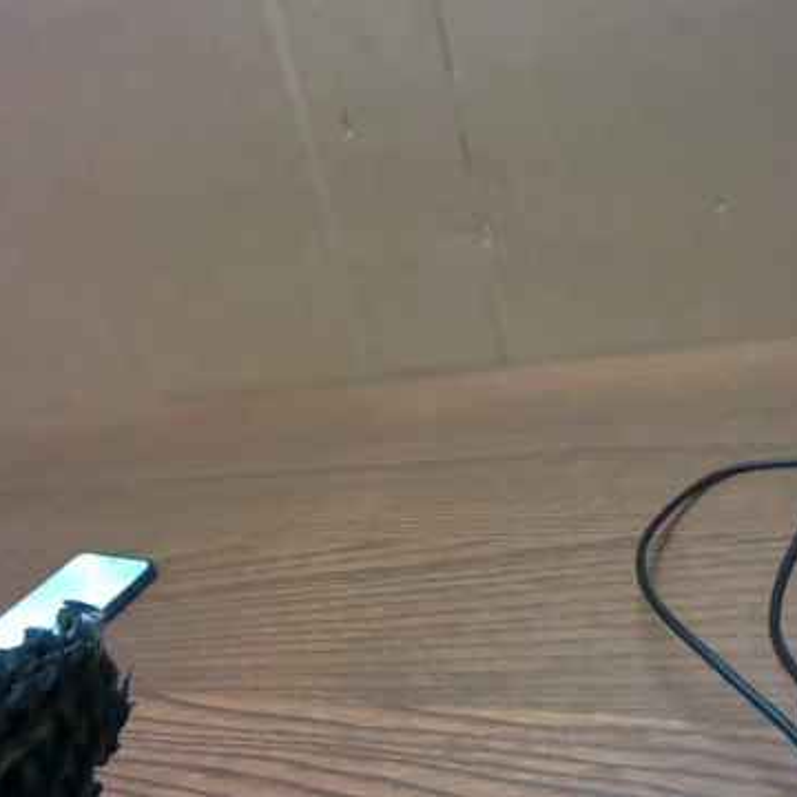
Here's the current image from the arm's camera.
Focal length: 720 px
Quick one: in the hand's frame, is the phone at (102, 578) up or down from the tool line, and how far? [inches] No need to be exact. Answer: 9 inches down
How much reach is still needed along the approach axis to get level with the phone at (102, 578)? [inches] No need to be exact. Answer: around 12 inches
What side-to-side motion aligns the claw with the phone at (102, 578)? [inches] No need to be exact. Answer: 10 inches left
